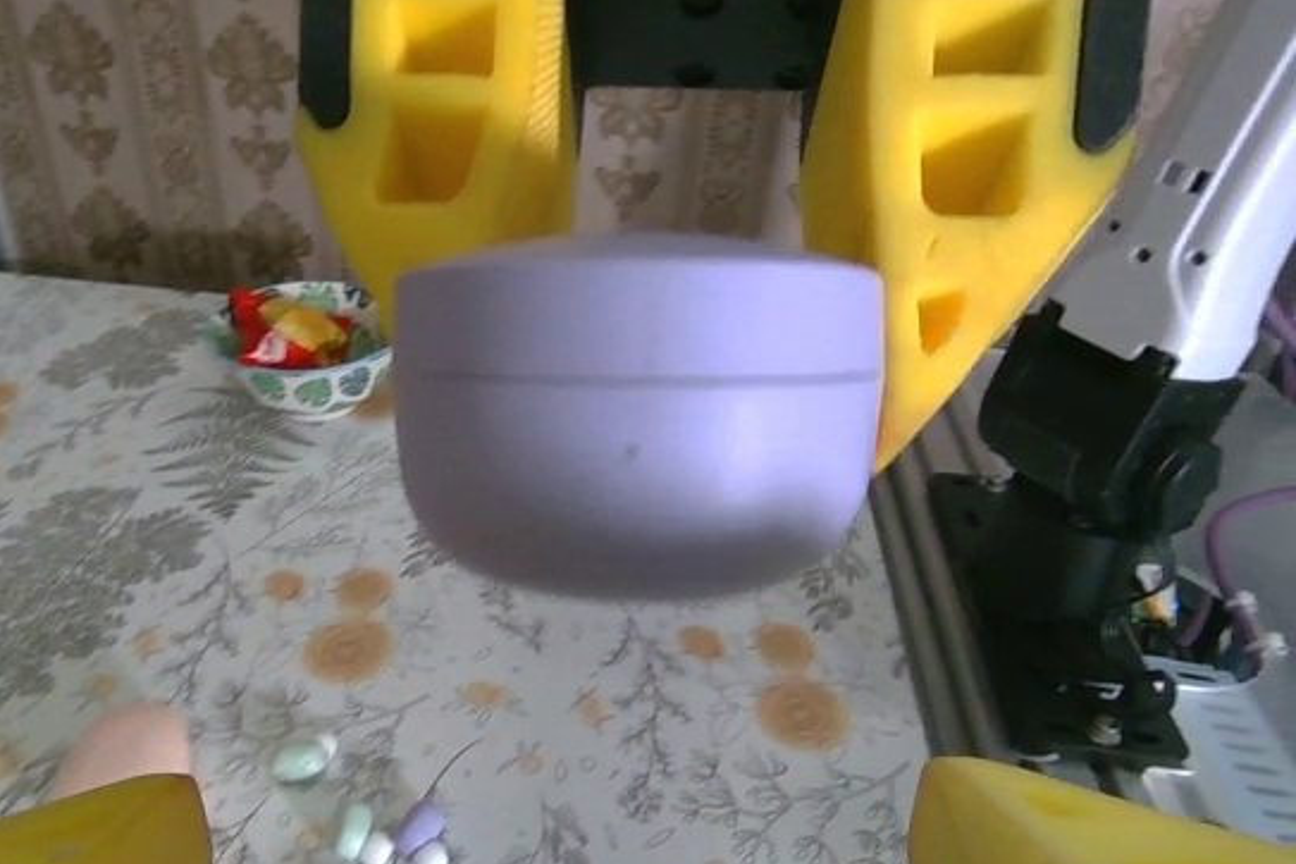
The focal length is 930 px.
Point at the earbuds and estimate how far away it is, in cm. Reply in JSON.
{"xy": [371, 843], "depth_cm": 33.6}
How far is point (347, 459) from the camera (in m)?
0.55
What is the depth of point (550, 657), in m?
0.42
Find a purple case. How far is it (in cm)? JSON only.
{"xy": [640, 414], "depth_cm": 6.0}
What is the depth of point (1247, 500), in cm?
55.7
